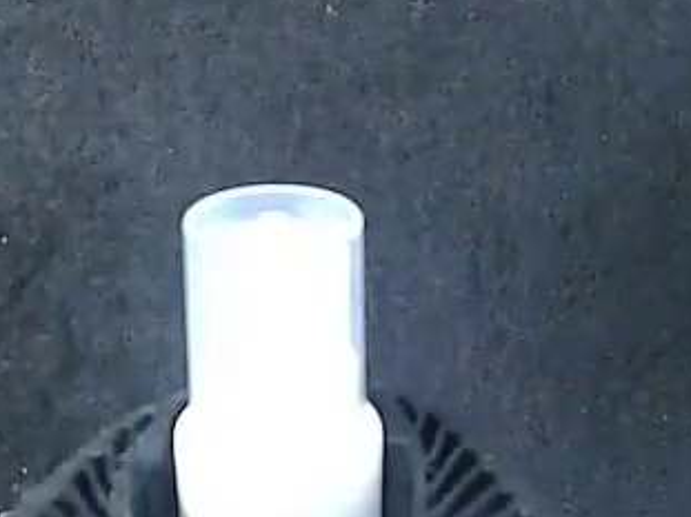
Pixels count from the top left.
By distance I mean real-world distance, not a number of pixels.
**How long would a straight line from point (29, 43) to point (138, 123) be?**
Approx. 3.7 cm.

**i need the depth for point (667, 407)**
Approx. 19.3 cm.

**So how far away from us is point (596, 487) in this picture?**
Approx. 19.4 cm.

